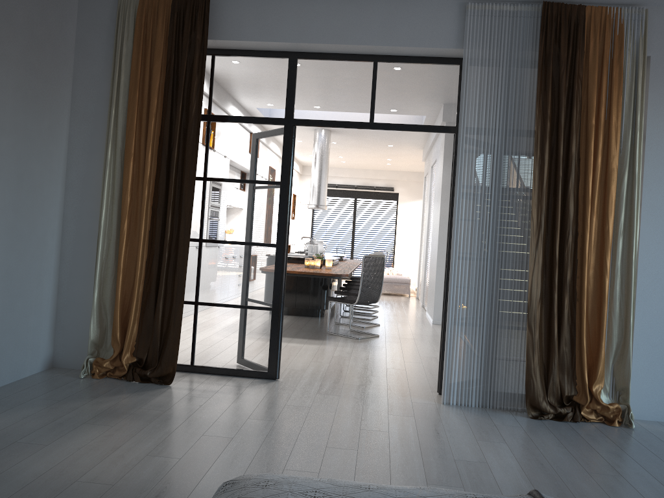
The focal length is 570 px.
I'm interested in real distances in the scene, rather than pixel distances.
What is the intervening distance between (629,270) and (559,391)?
1.01 metres

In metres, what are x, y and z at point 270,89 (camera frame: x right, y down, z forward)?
(-0.51, -1.20, 4.75)

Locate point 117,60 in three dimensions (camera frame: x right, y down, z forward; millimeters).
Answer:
(-1704, -1378, 4572)

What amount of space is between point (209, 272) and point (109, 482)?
7.51 ft

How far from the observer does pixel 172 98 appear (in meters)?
4.53

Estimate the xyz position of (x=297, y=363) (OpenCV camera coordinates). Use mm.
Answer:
(-325, 1213, 5383)

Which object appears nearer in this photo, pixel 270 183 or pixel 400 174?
pixel 270 183

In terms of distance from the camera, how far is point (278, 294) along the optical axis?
4.71m

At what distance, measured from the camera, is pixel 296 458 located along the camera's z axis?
3076mm

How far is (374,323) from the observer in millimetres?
8260

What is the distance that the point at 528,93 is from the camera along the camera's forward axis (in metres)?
4.31

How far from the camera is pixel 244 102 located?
4773 millimetres

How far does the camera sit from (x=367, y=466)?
302 cm

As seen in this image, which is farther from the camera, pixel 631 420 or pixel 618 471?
pixel 631 420

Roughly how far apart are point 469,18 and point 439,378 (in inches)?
111

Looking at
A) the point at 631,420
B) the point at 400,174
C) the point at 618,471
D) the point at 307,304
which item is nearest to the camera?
the point at 618,471

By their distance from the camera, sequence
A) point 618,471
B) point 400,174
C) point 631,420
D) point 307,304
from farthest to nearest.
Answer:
1. point 400,174
2. point 307,304
3. point 631,420
4. point 618,471

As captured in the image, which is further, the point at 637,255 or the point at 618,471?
the point at 637,255

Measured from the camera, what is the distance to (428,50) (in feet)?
14.8

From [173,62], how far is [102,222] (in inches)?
53.9

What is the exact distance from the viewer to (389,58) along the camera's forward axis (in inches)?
184

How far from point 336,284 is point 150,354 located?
5.28 m

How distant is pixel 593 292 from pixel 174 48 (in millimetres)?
3681
